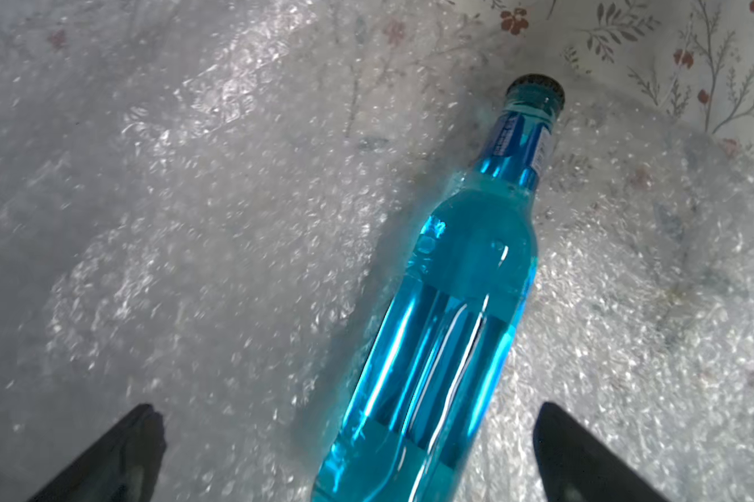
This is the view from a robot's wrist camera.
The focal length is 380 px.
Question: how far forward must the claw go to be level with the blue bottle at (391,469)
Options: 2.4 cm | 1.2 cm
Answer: 2.4 cm

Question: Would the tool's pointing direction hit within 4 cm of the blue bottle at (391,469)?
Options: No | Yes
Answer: No

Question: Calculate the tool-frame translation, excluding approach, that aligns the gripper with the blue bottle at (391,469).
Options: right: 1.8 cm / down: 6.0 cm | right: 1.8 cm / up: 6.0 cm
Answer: right: 1.8 cm / down: 6.0 cm

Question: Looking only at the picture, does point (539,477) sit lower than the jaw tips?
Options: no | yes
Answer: yes

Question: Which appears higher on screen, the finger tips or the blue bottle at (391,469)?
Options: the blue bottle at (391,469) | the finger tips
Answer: the finger tips

